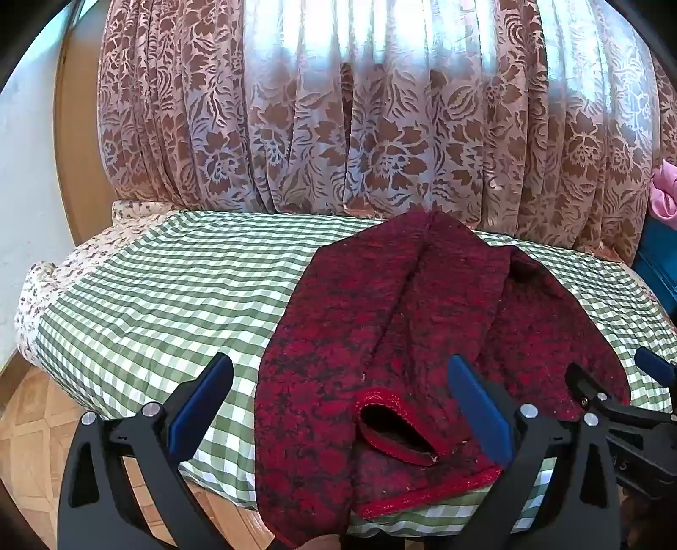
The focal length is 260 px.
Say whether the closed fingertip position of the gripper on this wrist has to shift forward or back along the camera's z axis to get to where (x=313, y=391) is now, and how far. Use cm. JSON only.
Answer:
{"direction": "forward", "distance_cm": 4.4}

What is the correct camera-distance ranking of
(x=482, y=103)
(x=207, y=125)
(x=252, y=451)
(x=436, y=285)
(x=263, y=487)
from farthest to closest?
(x=207, y=125) → (x=482, y=103) → (x=436, y=285) → (x=252, y=451) → (x=263, y=487)

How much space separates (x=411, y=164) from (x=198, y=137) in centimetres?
54.9

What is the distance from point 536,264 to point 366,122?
466 mm

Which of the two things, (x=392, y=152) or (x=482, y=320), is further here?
(x=392, y=152)

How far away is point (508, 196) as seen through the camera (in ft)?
1.602

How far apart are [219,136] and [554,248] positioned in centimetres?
93.7

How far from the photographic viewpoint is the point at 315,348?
0.218 meters

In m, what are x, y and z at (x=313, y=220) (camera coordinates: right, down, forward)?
(-0.056, -0.148, 0.595)

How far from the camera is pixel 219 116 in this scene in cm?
50.4

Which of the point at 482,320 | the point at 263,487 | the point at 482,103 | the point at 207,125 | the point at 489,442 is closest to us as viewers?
the point at 489,442

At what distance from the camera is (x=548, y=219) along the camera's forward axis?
529 millimetres

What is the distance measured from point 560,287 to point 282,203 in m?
0.657

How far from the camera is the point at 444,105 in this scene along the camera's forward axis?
17.79 inches

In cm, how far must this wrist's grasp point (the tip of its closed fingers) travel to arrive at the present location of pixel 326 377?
6.2

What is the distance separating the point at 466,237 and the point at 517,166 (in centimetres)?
23.1

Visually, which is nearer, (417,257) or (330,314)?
(330,314)

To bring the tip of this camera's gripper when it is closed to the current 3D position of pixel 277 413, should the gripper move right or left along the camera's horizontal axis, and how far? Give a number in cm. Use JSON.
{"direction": "left", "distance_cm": 4.5}

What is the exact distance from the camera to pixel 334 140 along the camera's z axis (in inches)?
20.49

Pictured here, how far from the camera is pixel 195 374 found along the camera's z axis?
23.3 cm

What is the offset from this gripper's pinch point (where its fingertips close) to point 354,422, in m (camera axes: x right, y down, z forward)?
(0.011, 0.052, 0.015)

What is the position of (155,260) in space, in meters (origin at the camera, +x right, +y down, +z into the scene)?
(-0.400, -0.051, 0.470)

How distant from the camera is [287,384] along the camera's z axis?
192 millimetres

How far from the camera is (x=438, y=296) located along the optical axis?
29.6 centimetres

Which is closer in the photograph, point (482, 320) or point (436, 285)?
point (482, 320)

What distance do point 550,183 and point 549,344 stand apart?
0.484 m

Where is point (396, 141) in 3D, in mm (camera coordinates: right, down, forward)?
(134, -322, 516)
